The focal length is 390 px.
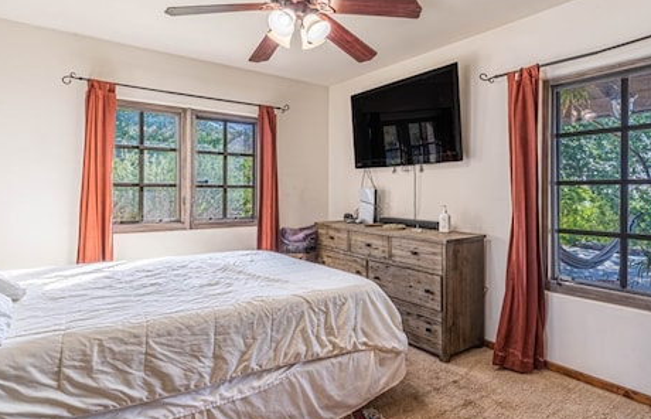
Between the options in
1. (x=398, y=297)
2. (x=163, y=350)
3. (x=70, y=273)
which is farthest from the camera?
(x=398, y=297)

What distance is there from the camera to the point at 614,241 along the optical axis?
2.51 m

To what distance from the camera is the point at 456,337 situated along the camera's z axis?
302 cm

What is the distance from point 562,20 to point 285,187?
120 inches

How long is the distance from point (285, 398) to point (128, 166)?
2683mm

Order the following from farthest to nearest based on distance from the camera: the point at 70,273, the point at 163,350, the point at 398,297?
the point at 398,297
the point at 70,273
the point at 163,350

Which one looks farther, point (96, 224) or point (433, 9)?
point (96, 224)

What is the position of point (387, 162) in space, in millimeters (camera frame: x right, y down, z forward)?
(623, -482, 3883)

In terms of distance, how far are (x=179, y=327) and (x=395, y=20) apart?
2.51 meters

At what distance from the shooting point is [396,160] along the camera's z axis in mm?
3759

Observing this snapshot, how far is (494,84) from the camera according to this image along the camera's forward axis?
3045mm

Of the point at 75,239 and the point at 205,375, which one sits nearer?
the point at 205,375

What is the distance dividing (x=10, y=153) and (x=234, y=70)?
2.03 meters

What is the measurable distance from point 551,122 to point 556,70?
0.37 m

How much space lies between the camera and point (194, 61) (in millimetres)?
3882

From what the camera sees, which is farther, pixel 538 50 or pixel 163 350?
pixel 538 50

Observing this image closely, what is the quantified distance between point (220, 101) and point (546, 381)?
367 cm

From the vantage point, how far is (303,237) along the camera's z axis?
14.2ft

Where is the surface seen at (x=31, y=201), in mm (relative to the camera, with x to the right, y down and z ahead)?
(-2308, -74, 3248)

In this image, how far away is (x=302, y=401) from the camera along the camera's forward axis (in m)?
1.99

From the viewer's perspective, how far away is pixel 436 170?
3575 mm

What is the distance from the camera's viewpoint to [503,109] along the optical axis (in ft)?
9.81

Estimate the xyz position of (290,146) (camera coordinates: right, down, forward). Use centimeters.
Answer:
(-39, -74, 453)
